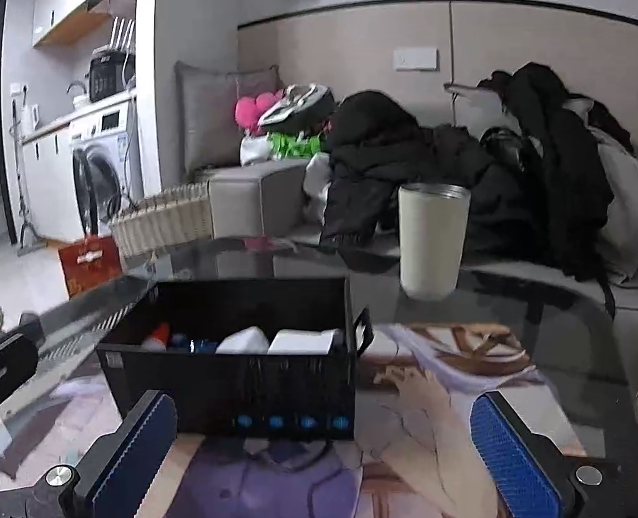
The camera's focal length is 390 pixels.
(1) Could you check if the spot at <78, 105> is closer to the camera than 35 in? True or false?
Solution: False.
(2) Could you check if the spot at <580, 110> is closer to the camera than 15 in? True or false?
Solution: False.
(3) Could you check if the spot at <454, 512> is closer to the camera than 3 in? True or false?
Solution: False.
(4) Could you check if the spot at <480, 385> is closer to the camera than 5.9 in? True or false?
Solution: False.
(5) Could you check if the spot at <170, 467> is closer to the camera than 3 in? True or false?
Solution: False.
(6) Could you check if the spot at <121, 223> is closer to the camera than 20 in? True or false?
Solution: False.
